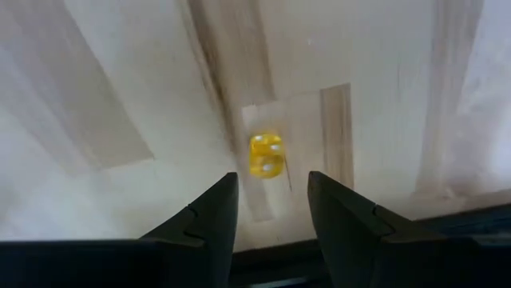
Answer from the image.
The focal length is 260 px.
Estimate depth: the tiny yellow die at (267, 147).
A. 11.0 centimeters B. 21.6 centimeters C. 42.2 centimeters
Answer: A.
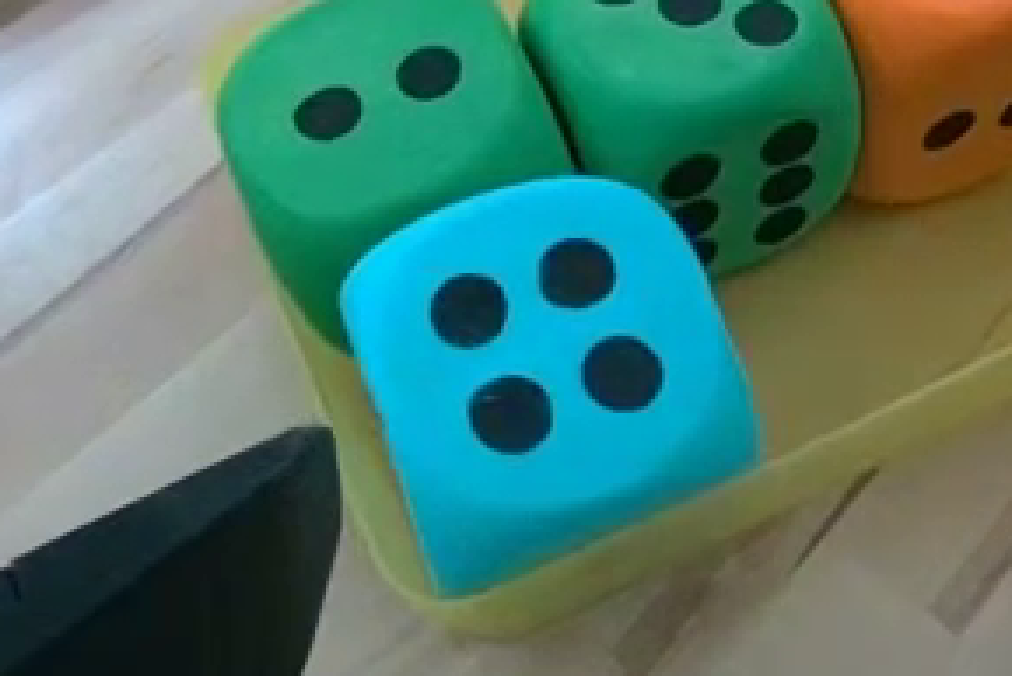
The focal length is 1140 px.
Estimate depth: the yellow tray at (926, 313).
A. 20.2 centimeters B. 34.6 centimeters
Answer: B.
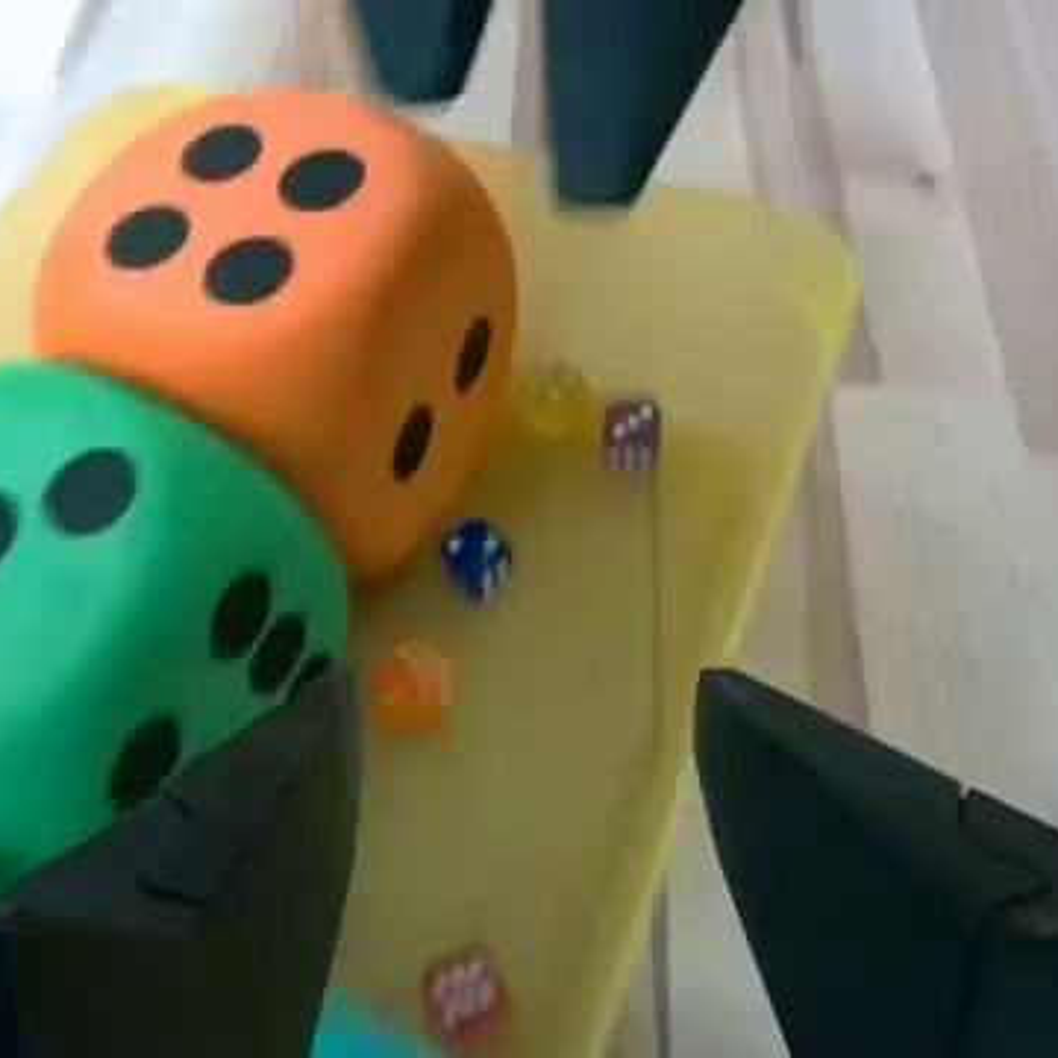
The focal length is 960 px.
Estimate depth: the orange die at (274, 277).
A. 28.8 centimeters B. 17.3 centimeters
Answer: B.
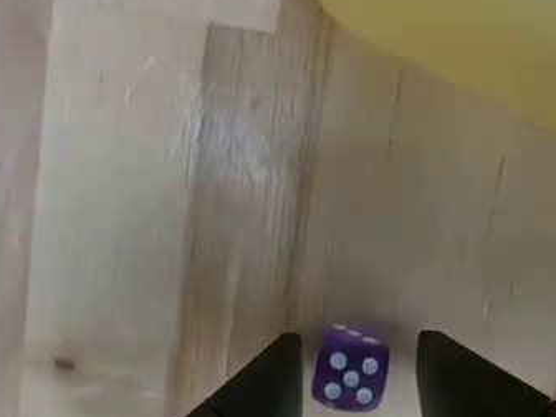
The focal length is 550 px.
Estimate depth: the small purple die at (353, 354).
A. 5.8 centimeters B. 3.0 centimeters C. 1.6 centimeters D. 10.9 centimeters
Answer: D.
